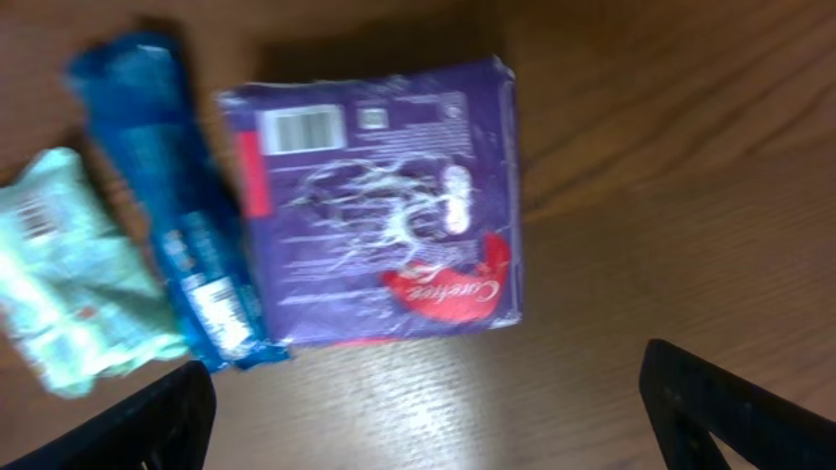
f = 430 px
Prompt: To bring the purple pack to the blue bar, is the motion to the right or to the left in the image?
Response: left

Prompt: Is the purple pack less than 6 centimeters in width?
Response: no

